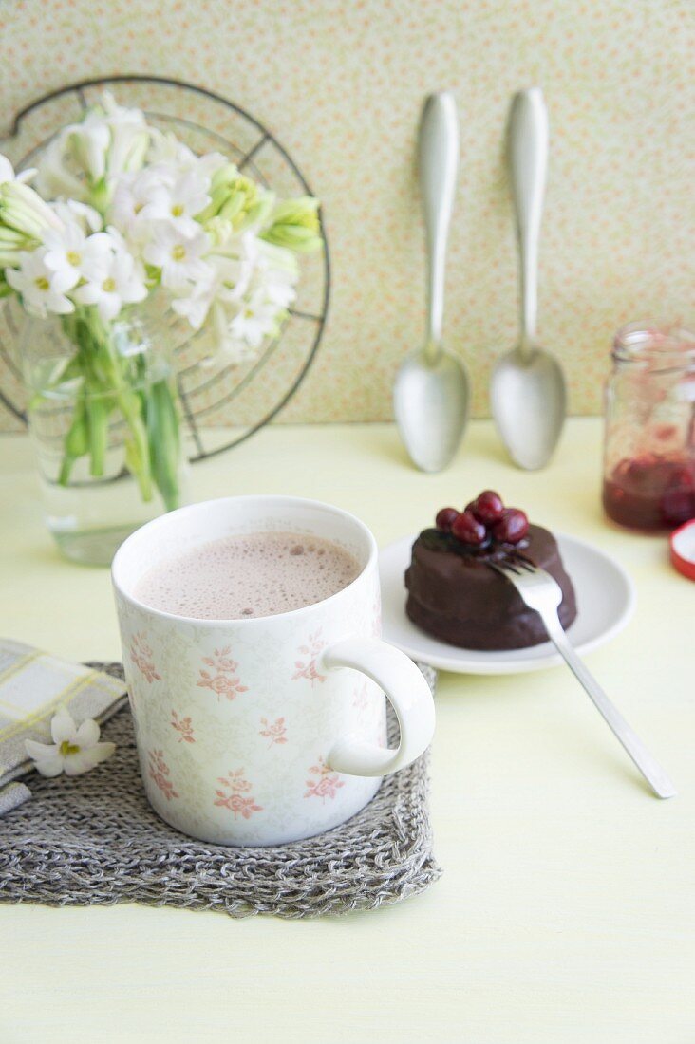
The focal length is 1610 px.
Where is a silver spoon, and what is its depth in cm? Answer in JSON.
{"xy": [528, 363], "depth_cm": 87.3}
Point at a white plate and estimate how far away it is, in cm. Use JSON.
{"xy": [584, 632], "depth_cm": 67.3}
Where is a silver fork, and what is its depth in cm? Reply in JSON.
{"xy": [548, 608], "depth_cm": 64.7}
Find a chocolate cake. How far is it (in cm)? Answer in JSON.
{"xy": [478, 587], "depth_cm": 65.7}
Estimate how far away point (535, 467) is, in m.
0.850
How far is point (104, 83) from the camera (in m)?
0.843
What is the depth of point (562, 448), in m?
0.880
